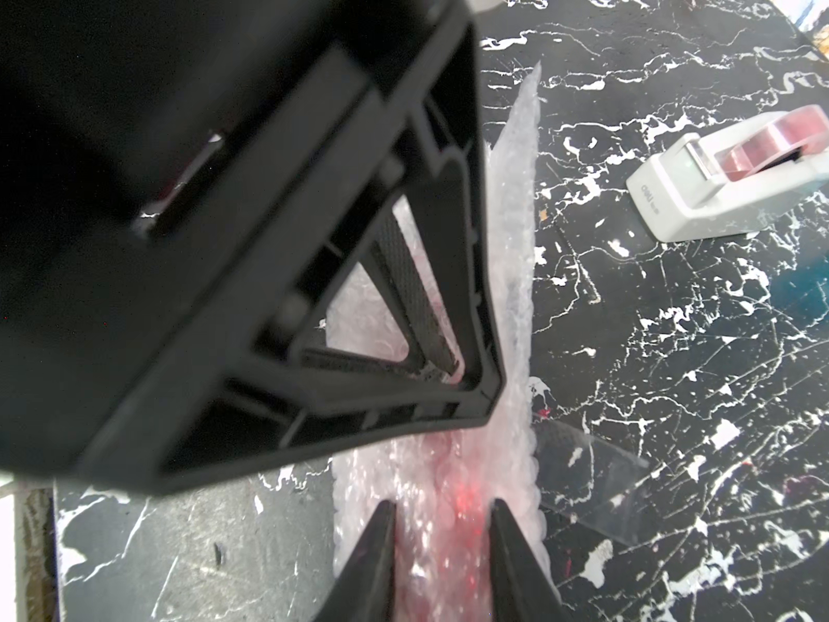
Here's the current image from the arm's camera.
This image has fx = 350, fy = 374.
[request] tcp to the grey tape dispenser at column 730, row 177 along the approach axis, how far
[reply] 15.9 cm
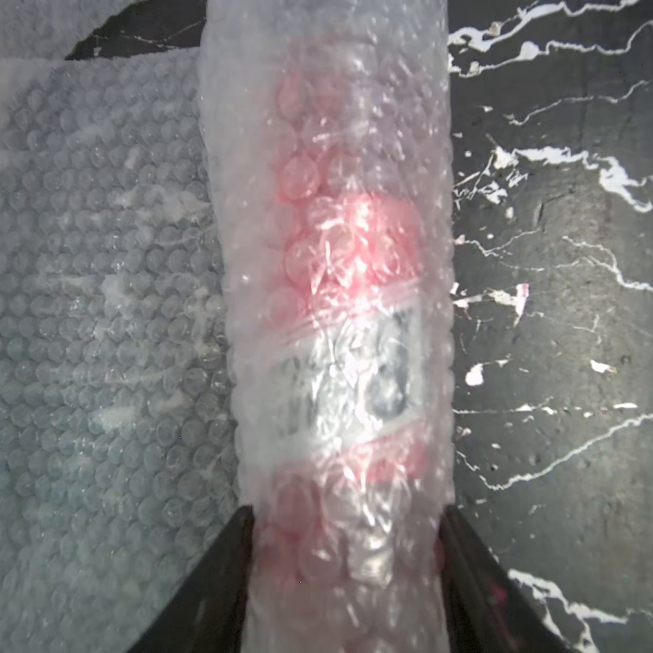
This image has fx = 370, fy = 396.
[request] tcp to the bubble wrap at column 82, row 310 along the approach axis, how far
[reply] 9.1 cm
